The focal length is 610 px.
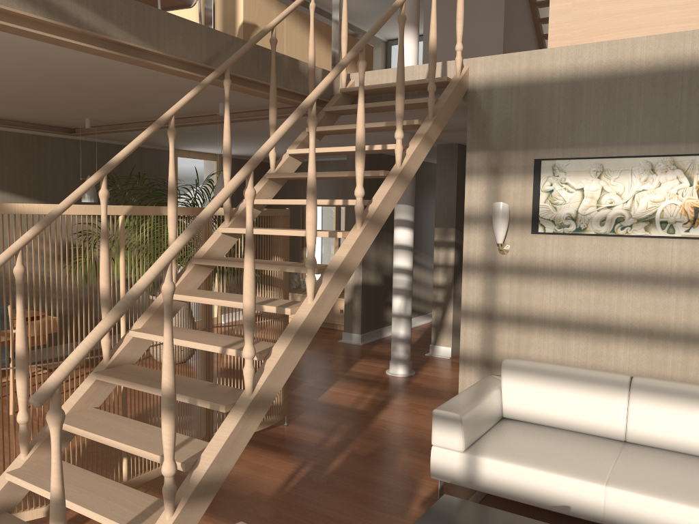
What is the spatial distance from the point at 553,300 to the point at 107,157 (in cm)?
532

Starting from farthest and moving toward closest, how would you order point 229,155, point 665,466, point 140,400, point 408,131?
point 408,131 → point 140,400 → point 229,155 → point 665,466

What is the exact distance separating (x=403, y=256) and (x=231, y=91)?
245cm

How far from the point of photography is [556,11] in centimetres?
404

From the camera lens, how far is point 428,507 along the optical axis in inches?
132

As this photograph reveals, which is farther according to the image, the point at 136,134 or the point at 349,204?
the point at 136,134

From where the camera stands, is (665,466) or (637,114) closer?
(665,466)

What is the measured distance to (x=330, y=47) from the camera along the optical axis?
638cm

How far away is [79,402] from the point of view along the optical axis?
9.31ft

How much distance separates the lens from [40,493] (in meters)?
2.42

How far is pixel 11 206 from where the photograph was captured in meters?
2.81

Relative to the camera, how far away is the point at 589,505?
9.35 feet

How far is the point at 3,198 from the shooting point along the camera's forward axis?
6.02 metres

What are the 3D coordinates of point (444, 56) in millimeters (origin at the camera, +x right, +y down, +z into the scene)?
(1278, -2753, 8124)

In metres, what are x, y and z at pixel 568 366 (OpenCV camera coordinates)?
(1.29, 0.62, 3.57)

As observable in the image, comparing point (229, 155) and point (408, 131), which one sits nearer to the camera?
point (229, 155)

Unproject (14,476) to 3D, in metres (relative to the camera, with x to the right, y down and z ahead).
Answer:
(-1.40, 0.90, 2.52)

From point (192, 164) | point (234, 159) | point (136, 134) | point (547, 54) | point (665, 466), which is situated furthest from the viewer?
point (234, 159)

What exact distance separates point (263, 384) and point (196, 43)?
2.09 metres

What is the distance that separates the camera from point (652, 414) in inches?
128

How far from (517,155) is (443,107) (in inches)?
24.4

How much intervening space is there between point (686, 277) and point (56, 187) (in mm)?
5968

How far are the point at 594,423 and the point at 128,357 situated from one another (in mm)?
2552
